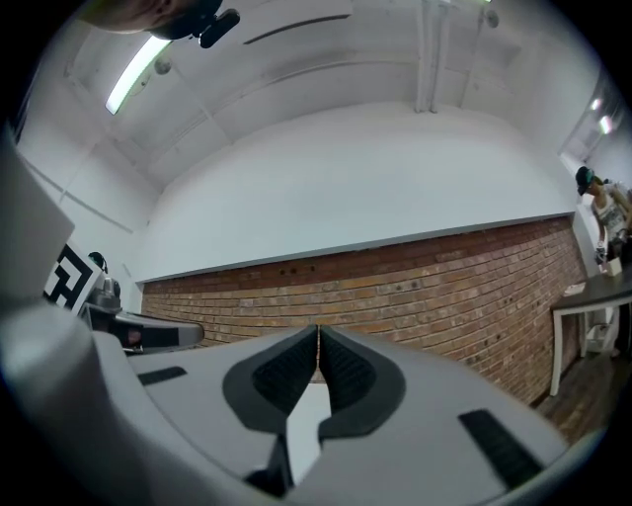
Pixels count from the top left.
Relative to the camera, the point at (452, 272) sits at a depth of 26.0 inches.
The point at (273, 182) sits 40.6 inches from the camera.
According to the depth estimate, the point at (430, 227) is 25.3 inches from the camera.
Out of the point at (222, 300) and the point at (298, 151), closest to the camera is the point at (222, 300).
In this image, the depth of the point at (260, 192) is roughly 40.3 inches.
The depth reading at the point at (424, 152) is 32.3 inches.
